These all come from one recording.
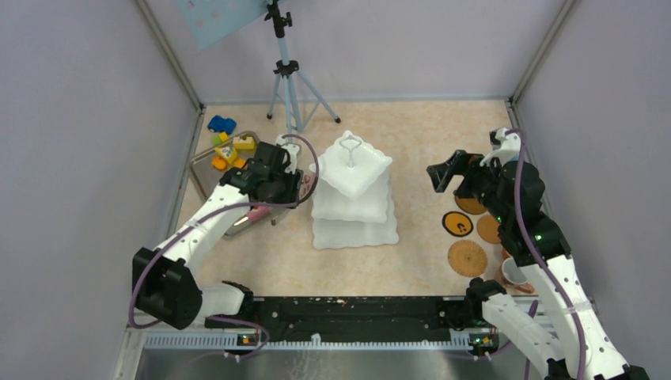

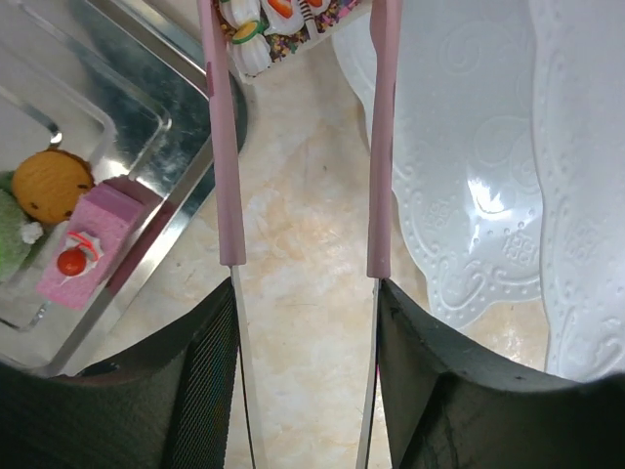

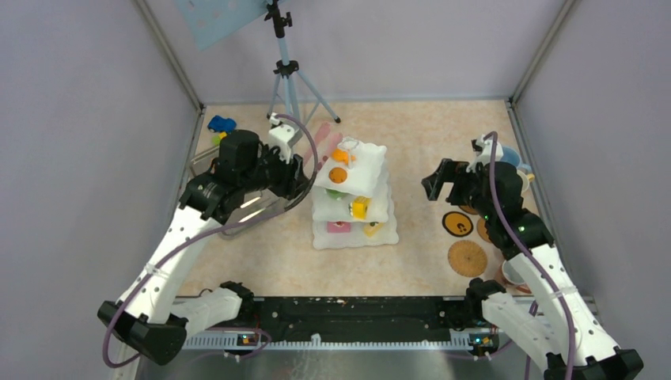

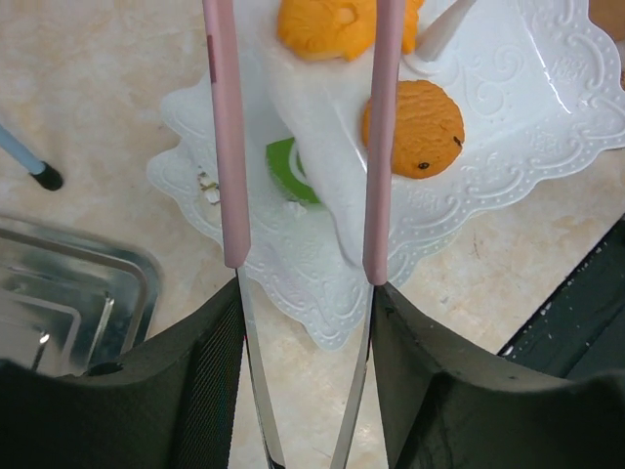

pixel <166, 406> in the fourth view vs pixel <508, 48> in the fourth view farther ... Pixel <508, 48> in the fourth view
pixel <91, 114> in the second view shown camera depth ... 235mm
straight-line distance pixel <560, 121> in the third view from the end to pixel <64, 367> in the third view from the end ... 351mm
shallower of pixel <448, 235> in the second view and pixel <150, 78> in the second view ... Pixel <150, 78> in the second view
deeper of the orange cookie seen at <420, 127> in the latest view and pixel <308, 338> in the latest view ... Pixel <308, 338> in the latest view
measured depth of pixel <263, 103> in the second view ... 240mm
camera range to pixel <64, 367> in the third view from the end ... 277mm
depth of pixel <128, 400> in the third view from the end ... 50mm
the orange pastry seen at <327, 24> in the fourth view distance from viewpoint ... 157mm
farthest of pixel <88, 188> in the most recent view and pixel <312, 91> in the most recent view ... Pixel <88, 188> in the most recent view
